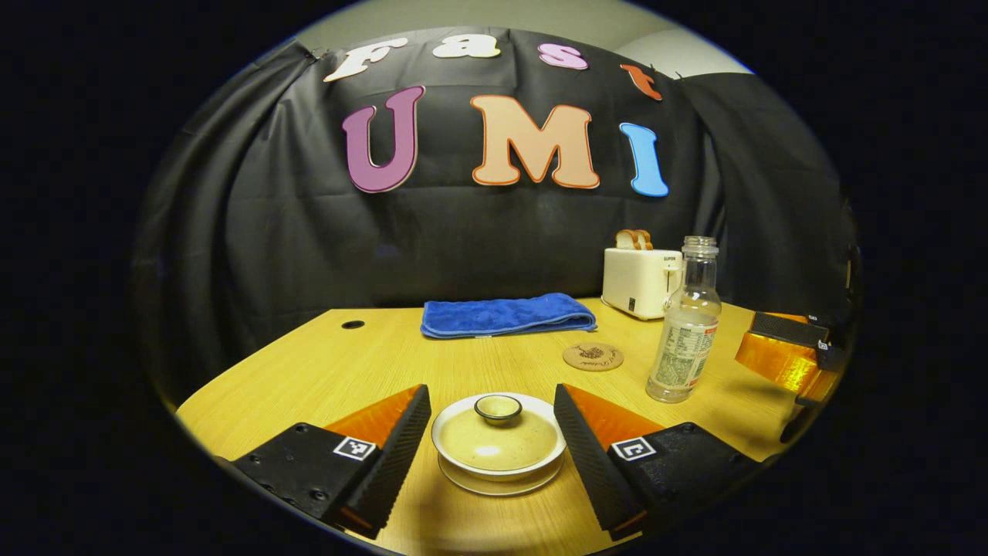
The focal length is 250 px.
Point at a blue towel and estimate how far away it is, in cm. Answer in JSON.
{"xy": [546, 313], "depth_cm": 48.8}
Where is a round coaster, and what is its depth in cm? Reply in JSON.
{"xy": [591, 356], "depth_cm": 33.7}
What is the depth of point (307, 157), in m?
0.495
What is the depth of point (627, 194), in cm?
60.3
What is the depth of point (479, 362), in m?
0.353
